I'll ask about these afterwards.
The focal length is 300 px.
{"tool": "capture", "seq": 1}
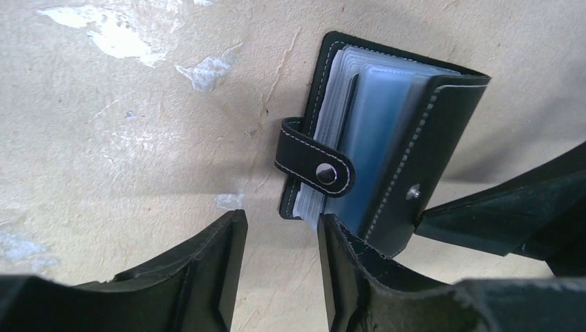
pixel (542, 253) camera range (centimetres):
15.5
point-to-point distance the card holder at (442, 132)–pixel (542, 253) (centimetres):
9.0
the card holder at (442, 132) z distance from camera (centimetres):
13.5
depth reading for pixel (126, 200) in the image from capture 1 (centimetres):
15.5
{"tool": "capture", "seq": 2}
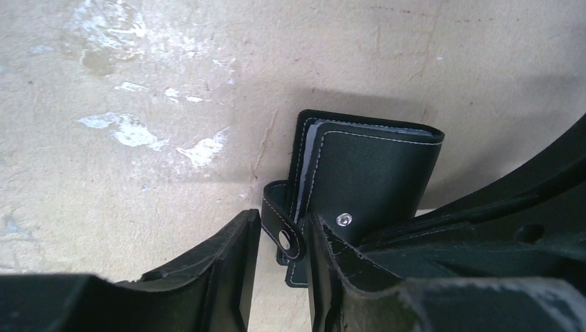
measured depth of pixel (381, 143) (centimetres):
14.7
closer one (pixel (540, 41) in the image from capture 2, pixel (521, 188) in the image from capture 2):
pixel (521, 188) in the image from capture 2
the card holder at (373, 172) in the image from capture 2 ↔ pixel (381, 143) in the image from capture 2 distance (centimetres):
1.6
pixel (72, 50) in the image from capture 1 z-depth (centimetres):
11.9
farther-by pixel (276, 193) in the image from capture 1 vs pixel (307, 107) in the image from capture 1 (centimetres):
2.4
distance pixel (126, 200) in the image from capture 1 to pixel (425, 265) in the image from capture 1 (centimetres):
21.6
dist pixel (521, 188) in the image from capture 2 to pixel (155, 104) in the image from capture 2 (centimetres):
17.0
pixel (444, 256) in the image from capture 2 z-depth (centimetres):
13.6
